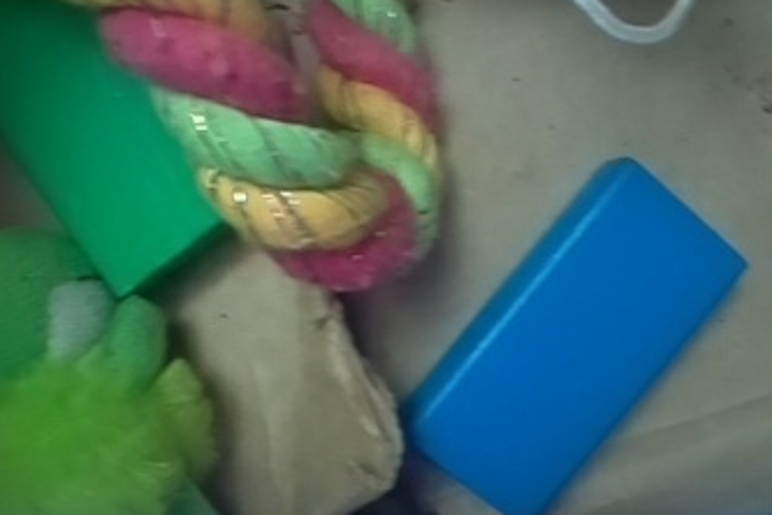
Would someone who claims the green block seen at 75,117 lies left of the image centre be mistaken?
No
Would the green block seen at 75,117 have to shift left in the image to move horizontally toward the blue block seen at 631,272?
No
